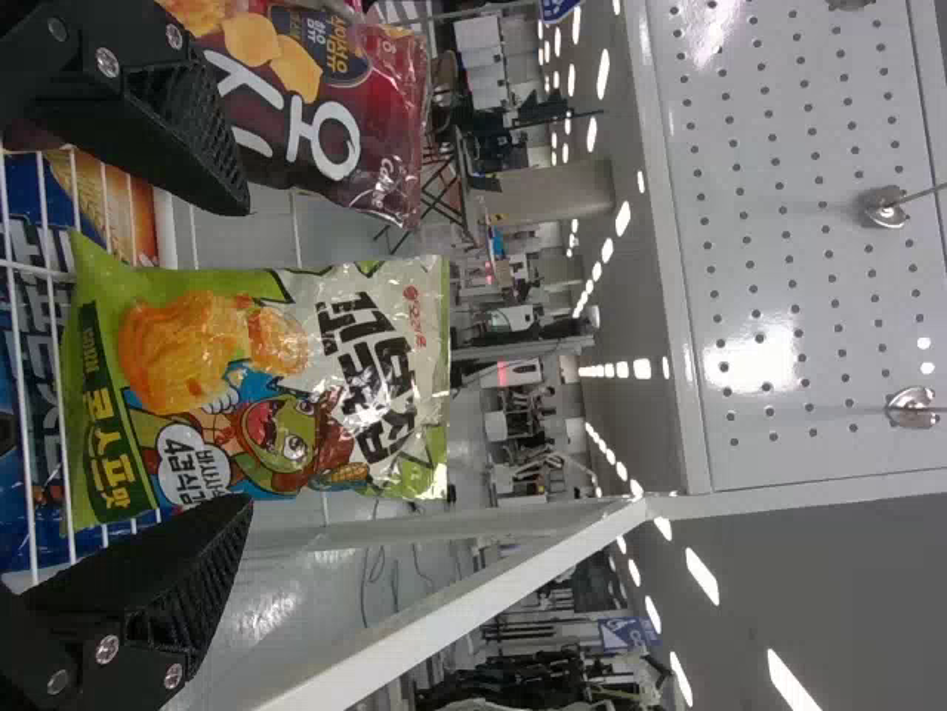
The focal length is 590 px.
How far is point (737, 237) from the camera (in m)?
0.376
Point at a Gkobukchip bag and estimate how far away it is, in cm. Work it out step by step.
Pixel: (264, 384)
Endpoints: (64, 380), (447, 374)
Size in the image = sqrt((447 - 64)^2 + (380 - 374)^2) = 383 px
Real size: about 22.0 cm
Depth = focal length * real size / size in the image = 590 * 22.0 / 383 = 33.9 cm
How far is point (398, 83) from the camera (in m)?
0.405
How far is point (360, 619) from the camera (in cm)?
303.9
